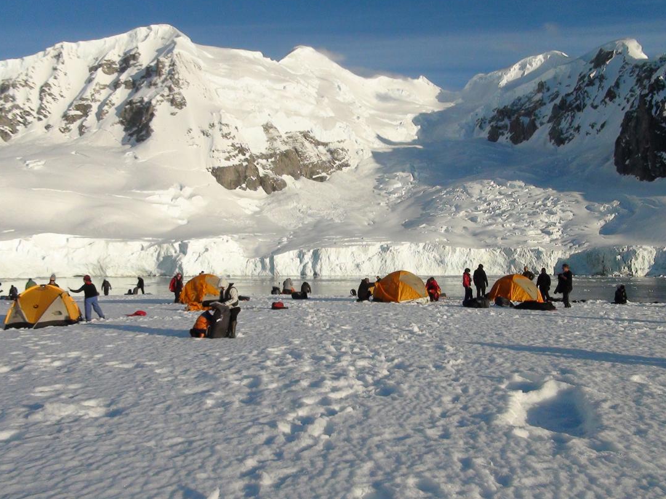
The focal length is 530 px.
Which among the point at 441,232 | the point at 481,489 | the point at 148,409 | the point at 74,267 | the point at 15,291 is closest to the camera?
the point at 481,489

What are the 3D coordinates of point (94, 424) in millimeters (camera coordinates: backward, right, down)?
(-5020, -2244, 1646)

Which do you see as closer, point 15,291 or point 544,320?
point 544,320

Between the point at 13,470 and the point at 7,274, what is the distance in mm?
56445

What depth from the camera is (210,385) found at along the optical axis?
6483mm

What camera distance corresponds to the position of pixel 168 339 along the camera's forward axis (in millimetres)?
10451

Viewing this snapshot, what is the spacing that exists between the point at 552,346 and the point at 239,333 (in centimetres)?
613

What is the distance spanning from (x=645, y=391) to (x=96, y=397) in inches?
245

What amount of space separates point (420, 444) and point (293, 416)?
1.33 meters

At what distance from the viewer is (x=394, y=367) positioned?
7.56 meters

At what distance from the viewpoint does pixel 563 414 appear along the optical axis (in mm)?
5536

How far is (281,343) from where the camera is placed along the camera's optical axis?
9.77m

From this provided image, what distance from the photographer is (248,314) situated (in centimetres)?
1546

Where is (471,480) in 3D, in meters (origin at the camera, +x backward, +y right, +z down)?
(-3.86, 1.01, 1.68)

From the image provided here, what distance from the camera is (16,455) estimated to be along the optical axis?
168 inches

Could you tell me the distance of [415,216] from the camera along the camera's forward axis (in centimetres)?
7475

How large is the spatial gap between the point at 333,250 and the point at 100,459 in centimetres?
5014

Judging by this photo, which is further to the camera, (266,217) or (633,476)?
(266,217)

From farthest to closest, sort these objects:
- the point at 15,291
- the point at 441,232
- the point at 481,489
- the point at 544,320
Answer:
the point at 441,232, the point at 15,291, the point at 544,320, the point at 481,489

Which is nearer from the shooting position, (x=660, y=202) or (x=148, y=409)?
(x=148, y=409)

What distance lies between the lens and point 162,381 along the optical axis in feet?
22.0

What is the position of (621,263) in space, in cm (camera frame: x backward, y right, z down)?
(-5371, 2905, 138)

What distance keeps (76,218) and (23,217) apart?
5.69 meters
